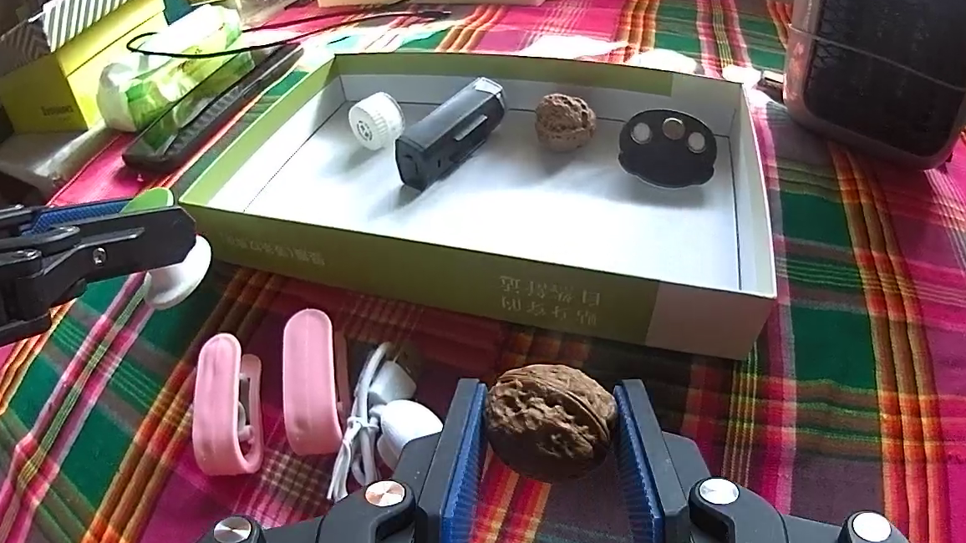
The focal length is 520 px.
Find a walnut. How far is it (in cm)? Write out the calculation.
Pixel: (550, 419)
Endpoints: (485, 407), (611, 436)
Size in the image = √((611 − 485)² + (436 − 407)²) = 129 px
Real size ≈ 2.8 cm
Depth = focal length × real size ÷ size in the image = 520 × 2.8 ÷ 129 = 11.3 cm
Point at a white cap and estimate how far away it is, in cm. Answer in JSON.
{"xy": [378, 121], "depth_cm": 24.5}
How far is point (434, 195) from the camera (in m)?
0.23
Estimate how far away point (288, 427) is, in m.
0.14
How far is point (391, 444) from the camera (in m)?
0.13
